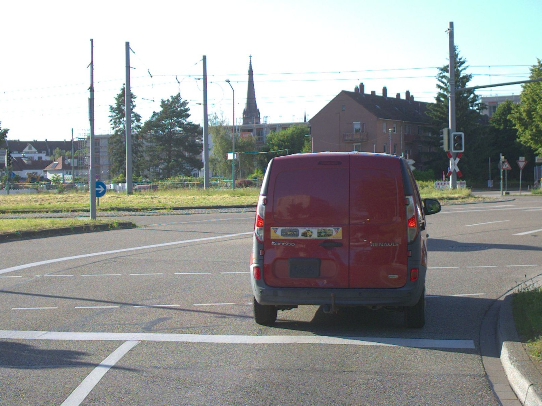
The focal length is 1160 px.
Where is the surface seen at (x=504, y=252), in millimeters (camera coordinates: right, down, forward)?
(4446, 942, 22038)

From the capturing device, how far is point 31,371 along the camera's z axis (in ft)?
29.7

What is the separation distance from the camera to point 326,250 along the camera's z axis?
1087 cm

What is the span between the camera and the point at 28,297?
46.9 ft

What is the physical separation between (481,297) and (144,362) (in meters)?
6.39

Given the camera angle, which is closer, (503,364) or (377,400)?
(377,400)

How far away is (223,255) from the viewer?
21.3 metres

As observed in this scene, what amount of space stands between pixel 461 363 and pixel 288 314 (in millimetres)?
2350

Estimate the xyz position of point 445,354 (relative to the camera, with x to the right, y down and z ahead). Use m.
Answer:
(1.51, 1.30, 10.08)

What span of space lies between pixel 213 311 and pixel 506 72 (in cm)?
4659

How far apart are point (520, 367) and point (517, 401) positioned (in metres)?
0.78

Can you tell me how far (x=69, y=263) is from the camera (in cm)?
1910

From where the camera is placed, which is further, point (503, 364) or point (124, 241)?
point (124, 241)

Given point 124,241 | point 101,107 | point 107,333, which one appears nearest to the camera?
point 107,333

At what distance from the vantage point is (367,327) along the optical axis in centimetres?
1172

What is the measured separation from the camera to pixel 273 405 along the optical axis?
7798mm

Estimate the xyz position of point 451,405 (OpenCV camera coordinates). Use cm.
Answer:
(122, 136, 785)

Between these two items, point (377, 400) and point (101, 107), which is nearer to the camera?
point (377, 400)

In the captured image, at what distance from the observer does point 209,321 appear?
12060 millimetres

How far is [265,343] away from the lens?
415 inches

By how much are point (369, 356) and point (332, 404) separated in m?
2.18

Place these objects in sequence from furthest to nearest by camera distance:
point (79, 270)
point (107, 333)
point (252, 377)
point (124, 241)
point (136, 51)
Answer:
point (136, 51) > point (124, 241) > point (79, 270) > point (107, 333) > point (252, 377)

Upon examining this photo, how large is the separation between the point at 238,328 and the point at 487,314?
3149 mm
